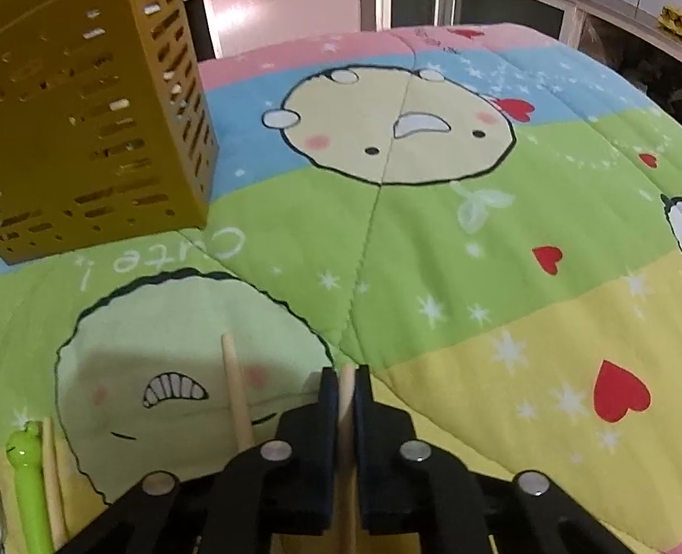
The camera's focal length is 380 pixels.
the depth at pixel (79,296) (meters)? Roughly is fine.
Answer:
0.15 meters or so.
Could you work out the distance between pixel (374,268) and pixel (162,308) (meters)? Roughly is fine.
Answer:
I get 0.09 meters.
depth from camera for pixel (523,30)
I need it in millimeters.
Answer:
The depth is 321 millimeters.
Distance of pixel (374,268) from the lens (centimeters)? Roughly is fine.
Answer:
About 16 centimeters.
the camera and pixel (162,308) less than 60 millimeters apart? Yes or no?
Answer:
no
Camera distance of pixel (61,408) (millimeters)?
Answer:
Looks like 121 millimeters.
